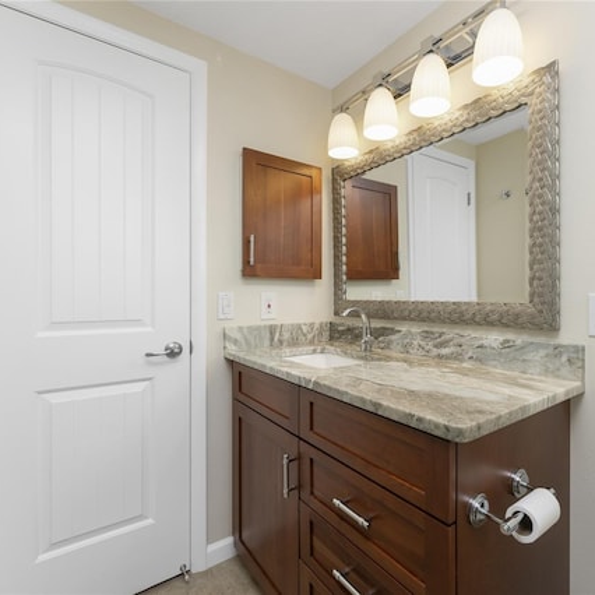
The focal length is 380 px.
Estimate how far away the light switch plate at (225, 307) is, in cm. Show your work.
Opposite edges: (225, 291), (225, 320)
Physical size ≈ 12.5 cm
Size in pixels = 320 - 291 = 29 px
Depth = focal length × physical size / size in pixels = 380 × 12.5 / 29 = 163.8 cm
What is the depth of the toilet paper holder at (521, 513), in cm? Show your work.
Opposite edges: (474, 526), (542, 486)
Physical size ≈ 16.1 cm
Size in pixels = √((542 - 474)² + (526 - 486)²) = 79 px
Depth = focal length × physical size / size in pixels = 380 × 16.1 / 79 = 77.4 cm
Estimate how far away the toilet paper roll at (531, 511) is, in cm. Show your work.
Opposite edges: (510, 534), (557, 498)
Physical size ≈ 11.9 cm
Size in pixels = √((557 - 510)² + (534 - 498)²) = 59 px
Depth = focal length × physical size / size in pixels = 380 × 11.9 / 59 = 76.6 cm
